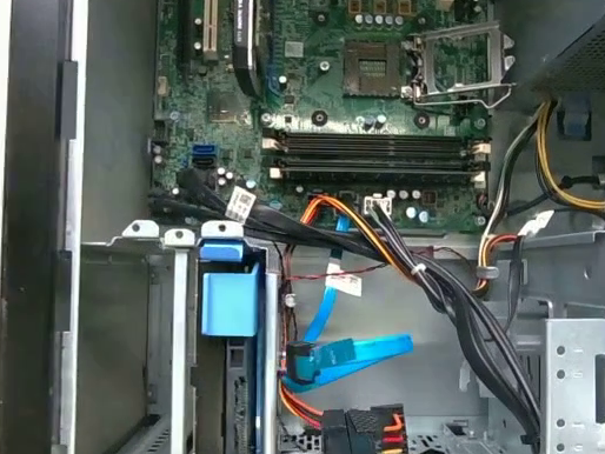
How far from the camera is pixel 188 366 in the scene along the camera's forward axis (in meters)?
0.197

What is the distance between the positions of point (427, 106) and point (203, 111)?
0.536 feet

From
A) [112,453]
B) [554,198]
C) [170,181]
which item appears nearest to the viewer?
[112,453]

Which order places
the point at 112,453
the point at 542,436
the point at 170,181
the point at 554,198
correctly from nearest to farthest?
1. the point at 542,436
2. the point at 112,453
3. the point at 554,198
4. the point at 170,181

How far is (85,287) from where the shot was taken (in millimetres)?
245

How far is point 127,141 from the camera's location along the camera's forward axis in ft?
0.937

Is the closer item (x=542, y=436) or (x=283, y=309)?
(x=542, y=436)

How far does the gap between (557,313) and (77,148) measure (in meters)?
0.242

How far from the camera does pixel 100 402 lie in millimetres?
247

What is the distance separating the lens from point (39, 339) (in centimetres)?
17.7

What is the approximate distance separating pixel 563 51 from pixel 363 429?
0.235 m

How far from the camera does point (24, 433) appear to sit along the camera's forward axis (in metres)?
0.174

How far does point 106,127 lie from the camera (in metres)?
0.250

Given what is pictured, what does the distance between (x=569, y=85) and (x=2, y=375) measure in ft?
1.146

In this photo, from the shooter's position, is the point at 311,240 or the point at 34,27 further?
the point at 311,240

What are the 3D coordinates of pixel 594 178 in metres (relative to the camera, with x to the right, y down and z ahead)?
(0.221, -0.037, 0.346)

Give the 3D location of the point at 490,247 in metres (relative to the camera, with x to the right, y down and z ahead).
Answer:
(0.128, 0.014, 0.314)

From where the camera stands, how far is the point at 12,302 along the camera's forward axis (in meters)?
0.178

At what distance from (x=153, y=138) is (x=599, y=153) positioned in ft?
1.086

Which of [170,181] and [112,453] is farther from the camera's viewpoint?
[170,181]

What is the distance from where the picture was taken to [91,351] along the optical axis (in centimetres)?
24.4

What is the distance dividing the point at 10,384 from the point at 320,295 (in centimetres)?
21.0

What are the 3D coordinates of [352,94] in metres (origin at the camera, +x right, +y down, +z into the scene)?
(0.036, -0.096, 0.343)
